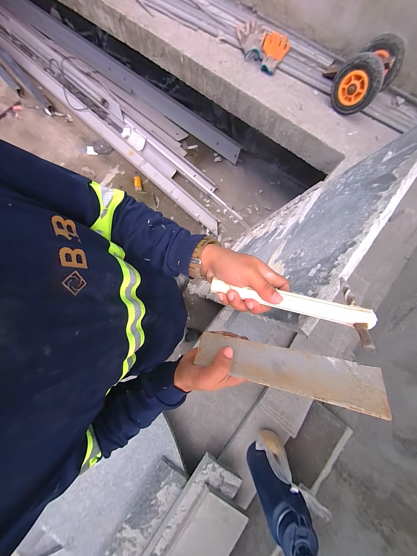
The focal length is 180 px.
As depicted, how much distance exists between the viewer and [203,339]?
279 millimetres

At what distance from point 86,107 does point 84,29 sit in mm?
646

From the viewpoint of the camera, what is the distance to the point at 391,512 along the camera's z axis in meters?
0.33

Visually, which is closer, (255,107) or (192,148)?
(255,107)

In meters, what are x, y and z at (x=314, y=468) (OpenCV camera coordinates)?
(0.267, 0.482, 0.467)

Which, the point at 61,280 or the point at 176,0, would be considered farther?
the point at 176,0

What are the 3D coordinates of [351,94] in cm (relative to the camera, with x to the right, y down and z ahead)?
(60.5, -77.6, 78.0)

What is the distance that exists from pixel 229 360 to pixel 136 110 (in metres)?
2.22

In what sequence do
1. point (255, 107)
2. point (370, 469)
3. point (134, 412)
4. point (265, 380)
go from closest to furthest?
point (265, 380)
point (134, 412)
point (370, 469)
point (255, 107)

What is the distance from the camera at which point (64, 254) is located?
0.650 ft

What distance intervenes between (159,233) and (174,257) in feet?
0.15

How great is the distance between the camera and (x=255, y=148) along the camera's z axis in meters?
1.53

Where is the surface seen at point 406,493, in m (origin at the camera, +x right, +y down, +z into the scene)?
(0.355, 0.385, 0.331)

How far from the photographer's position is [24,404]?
152mm

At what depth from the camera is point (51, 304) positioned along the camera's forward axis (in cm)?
17.7

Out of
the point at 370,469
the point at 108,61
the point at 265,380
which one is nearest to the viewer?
the point at 265,380

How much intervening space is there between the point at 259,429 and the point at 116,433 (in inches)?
18.09

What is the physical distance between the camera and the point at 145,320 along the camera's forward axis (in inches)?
13.18

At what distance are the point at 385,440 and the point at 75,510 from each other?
768 millimetres

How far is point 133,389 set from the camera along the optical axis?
1.013 ft

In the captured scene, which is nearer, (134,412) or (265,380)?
(265,380)

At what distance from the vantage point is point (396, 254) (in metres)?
0.72

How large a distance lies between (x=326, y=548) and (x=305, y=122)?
1.35 metres
